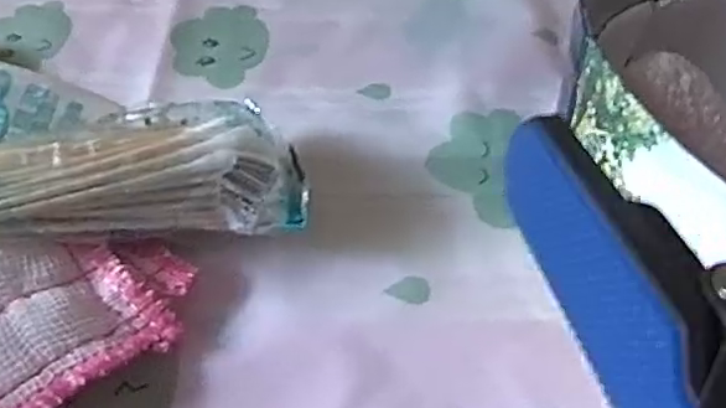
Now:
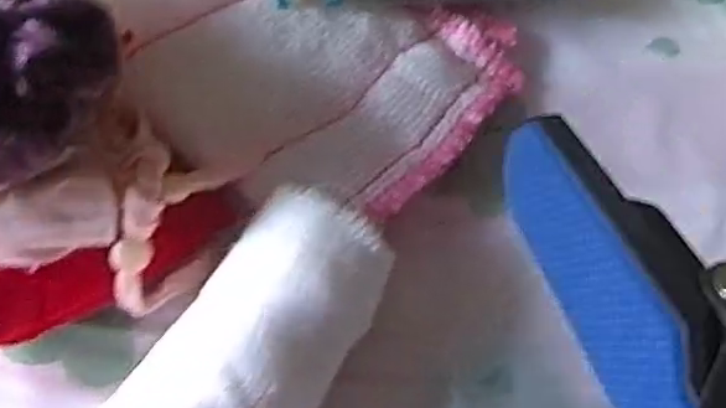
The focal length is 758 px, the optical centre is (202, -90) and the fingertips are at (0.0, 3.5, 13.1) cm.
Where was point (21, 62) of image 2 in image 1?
out of view
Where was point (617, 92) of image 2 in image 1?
[308, 351]
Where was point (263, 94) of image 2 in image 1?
out of view
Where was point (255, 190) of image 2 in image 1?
out of view
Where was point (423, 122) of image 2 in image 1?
[11, 376]
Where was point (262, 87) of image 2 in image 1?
out of view
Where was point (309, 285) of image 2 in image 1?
out of view
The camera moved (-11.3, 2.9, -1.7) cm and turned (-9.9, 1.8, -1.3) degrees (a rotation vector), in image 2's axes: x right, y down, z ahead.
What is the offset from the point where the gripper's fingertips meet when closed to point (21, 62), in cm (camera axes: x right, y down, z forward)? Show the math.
Same point in image 1: out of view, so can't triangulate
Estimated depth ≈ 14.4 cm
Right of the camera ≈ -3.6 cm
Down from the camera ≈ 3.0 cm
Offset = (right, down, depth) - fingertips = (-3.6, 3.0, 14.4) - (0.0, 3.5, 13.1) = (-3.6, -0.5, 1.3) cm
Would the fingertips close on that exact spot? maybe
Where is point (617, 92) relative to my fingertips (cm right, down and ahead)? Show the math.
Same point in image 1: (308, 351)
Lens distortion: too large to triangulate
Estimated depth ≈ 21.5 cm
Right of the camera ≈ 13.5 cm
Down from the camera ≈ 5.9 cm
Offset = (right, down, depth) - fingertips = (13.5, 5.9, 21.5) - (0.0, 3.5, 13.1) = (13.5, 2.4, 8.4) cm
Would the fingertips close on that exact spot? no
